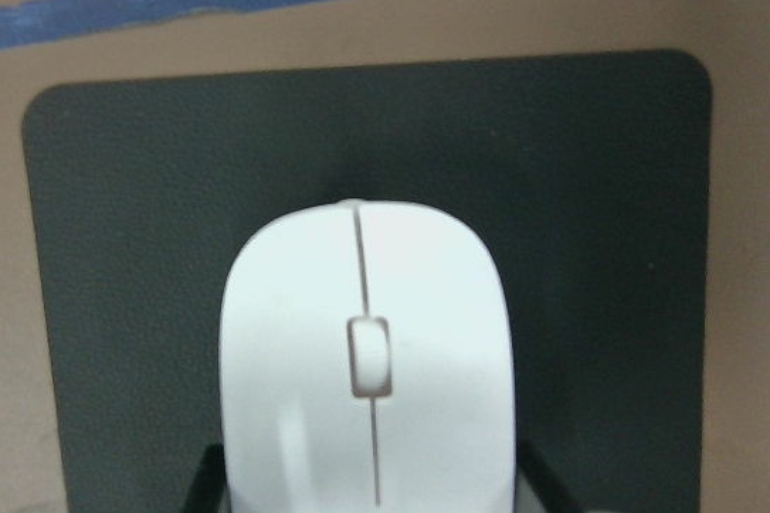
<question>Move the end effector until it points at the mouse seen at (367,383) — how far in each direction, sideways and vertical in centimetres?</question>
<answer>0.3 centimetres to the left / 3.4 centimetres up</answer>
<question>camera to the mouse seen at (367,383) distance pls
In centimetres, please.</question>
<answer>12.7 centimetres</answer>
